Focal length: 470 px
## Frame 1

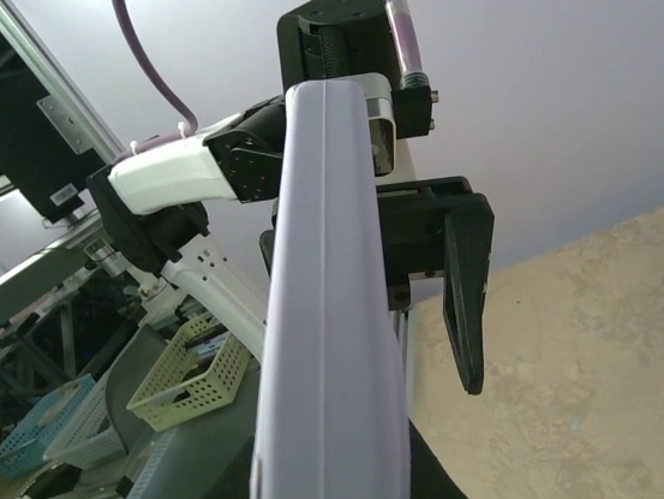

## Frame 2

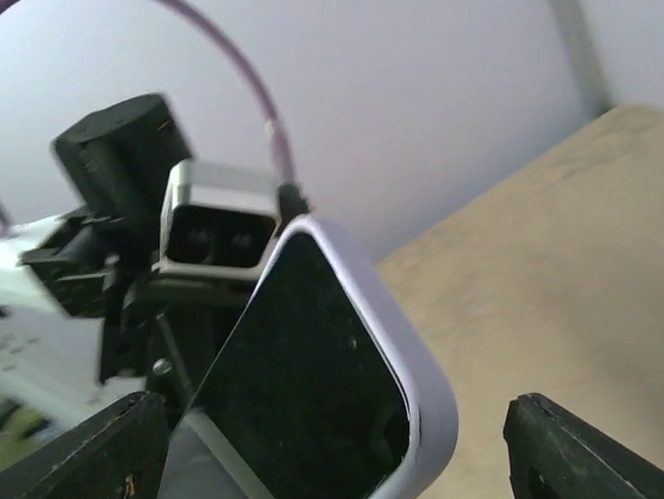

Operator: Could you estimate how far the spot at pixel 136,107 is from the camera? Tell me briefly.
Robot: It's roughly 25.5 centimeters from the lens.
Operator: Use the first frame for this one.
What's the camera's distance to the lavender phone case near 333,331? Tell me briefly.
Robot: It's roughly 6.4 centimeters from the lens.
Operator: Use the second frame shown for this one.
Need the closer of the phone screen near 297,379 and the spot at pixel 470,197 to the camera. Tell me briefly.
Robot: Pretty sure it's the phone screen near 297,379.
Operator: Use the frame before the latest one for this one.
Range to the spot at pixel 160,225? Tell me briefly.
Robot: The depth is 51.4 centimeters.
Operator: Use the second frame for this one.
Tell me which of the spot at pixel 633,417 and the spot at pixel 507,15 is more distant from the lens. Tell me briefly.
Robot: It would be the spot at pixel 507,15.
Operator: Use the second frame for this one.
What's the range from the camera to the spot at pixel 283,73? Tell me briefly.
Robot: The spot at pixel 283,73 sits about 68.3 centimeters away.
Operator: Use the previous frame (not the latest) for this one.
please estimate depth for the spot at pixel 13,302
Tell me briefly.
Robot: The spot at pixel 13,302 sits about 89.2 centimeters away.
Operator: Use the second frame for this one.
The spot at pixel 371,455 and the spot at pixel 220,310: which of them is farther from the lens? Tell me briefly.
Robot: The spot at pixel 220,310 sits farther back.
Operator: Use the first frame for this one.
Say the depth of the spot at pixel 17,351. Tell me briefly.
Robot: It's 324.6 centimeters away.
